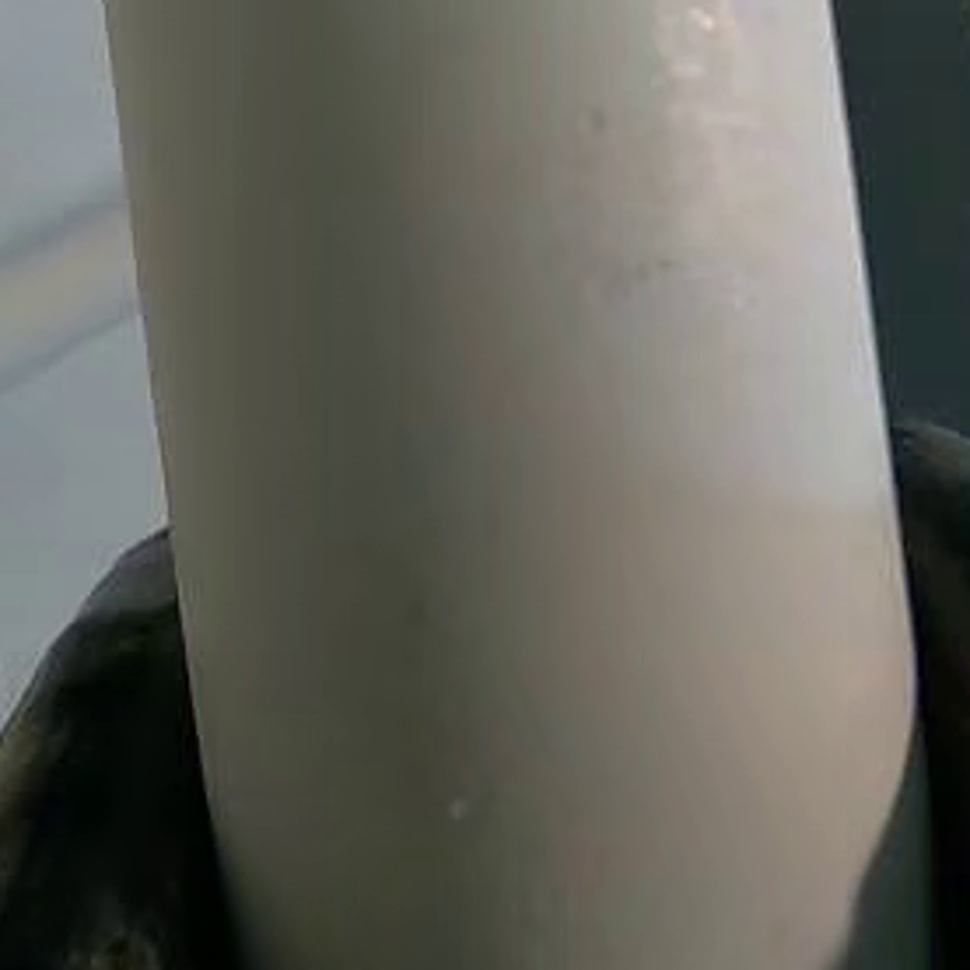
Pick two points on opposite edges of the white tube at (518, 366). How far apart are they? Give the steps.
True span ≈ 3.4 cm
Opposite edges: (160, 411), (866, 323)
Span in pixels = √((866 − 160)² + (411 − 323)²) = 711 px
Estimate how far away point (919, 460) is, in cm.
7.5
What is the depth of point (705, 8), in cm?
6.0
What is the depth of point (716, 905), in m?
0.059
